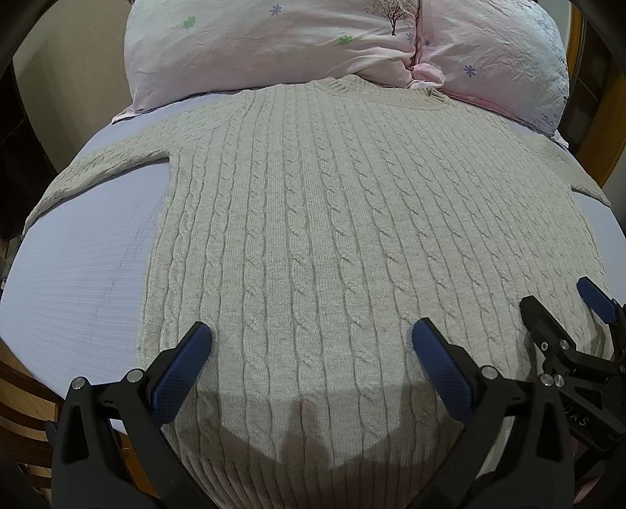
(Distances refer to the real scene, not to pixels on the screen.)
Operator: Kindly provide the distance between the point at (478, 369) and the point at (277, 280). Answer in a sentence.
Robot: They're about 10.2 cm apart.
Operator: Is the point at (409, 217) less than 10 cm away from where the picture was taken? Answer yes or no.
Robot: no
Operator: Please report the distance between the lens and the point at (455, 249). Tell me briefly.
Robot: About 13.7 cm.
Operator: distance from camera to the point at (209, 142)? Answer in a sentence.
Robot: The point at (209, 142) sits about 20.4 cm away.
